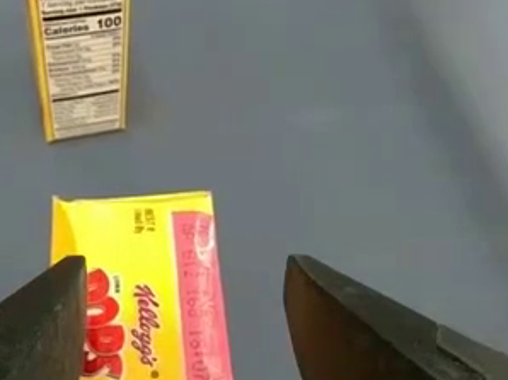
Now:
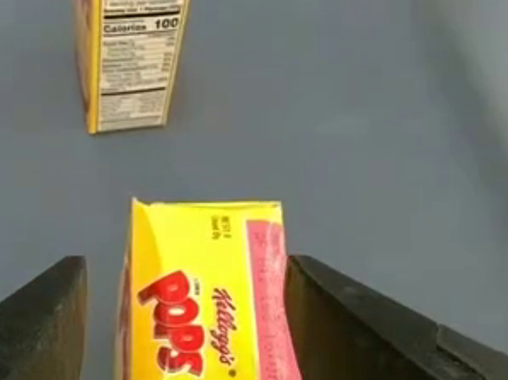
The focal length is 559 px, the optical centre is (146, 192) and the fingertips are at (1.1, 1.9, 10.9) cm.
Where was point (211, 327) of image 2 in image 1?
[131, 327]
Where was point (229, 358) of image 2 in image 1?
[151, 359]
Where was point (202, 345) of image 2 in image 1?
[121, 346]
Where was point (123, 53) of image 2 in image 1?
[68, 56]
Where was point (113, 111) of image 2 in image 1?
[67, 117]
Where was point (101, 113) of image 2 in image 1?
[55, 120]
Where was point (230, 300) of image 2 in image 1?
[153, 297]
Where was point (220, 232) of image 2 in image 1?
[143, 226]
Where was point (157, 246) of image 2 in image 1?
[76, 244]
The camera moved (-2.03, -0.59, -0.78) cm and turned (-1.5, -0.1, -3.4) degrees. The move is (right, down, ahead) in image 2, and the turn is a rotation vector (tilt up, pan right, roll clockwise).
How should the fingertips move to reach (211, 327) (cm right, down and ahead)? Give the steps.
Match in image 1: (131, 327)
Lens distortion: small
With the camera's turn undone = (131, 327) rotated by (1.5, 0.1, 3.4) degrees = (125, 311)
Shift in x = 125 - 211 = -86 px
Pixels from centre = 125 - 146 = -21 px
Depth = (focal length × move right - pixels from centre × move ahead) / shift = (559 × (-2.03) - (-21) × (-0.78)) / (-86) = (-1134.77 - 16.38) / (-86) = -1151.15 / (-86) = 13.4 cm
Right of the camera = (x - centre x) × depth / focal length = (211 - 146) × 13.4 / 559 = 1.6 cm
Down from the camera = (y - centre y) × depth / focal length = (327 - 192) × 13.4 / 559 = 3.2 cm
Offset = (right, down, depth) - fingertips = (1.6, 3.2, 13.4) - (1.1, 1.9, 10.9) = (0.5, 1.3, 2.5) cm
Between the fingers? no
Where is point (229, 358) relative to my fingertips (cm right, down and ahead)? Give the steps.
Match in image 1: (151, 359)
Lens distortion: small
With the camera's turn undone = (151, 359) rotated by (1.5, 0.1, 3.4) degrees = (143, 343)
Shift in x = 143 - 229 = -86 px
Pixels from centre = 143 - 146 = -3 px
Depth = (focal length × move right - pixels from centre × move ahead) / shift = (559 × (-2.03) - (-3) × (-0.78)) / (-86) = (-1134.77 - 2.34) / (-86) = -1137.11 / (-86) = 13.2 cm
Right of the camera = (x - centre x) × depth / focal length = (229 - 146) × 13.2 / 559 = 2.0 cm
Down from the camera = (y - centre y) × depth / focal length = (358 - 192) × 13.2 / 559 = 3.9 cm
Offset = (right, down, depth) - fingertips = (2.0, 3.9, 13.2) - (1.1, 1.9, 10.9) = (0.9, 2.0, 2.3) cm
Between the fingers? no
